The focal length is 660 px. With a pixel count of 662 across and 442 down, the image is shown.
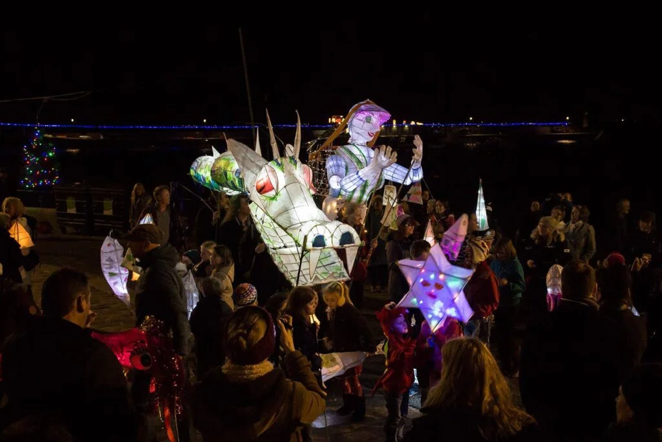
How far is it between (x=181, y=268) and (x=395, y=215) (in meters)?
4.72

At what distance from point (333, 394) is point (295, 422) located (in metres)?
3.48

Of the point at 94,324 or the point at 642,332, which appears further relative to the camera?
the point at 94,324

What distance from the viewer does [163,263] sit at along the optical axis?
4785mm

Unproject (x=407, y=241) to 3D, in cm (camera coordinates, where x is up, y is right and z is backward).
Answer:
(-29, 112, -956)

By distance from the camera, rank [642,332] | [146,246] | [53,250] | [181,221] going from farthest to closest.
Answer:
1. [53,250]
2. [181,221]
3. [146,246]
4. [642,332]

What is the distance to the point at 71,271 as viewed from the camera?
3.12m

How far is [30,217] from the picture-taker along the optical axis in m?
9.49

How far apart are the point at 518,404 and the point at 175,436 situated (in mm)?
3338

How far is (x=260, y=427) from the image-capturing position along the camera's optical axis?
2859mm

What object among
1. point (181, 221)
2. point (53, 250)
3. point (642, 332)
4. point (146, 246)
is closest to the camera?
point (642, 332)

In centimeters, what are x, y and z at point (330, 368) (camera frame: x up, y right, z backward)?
(-124, -1, -554)

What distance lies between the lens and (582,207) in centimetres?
1039

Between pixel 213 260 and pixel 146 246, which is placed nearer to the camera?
pixel 146 246

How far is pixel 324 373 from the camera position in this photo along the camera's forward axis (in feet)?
18.0

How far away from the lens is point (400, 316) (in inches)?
210

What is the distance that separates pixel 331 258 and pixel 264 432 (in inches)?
134

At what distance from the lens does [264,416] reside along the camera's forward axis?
287 centimetres

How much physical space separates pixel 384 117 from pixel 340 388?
316 centimetres

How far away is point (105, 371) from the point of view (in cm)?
278

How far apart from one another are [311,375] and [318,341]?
7.61ft

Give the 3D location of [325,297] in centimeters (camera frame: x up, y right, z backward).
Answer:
(-66, -5, -565)
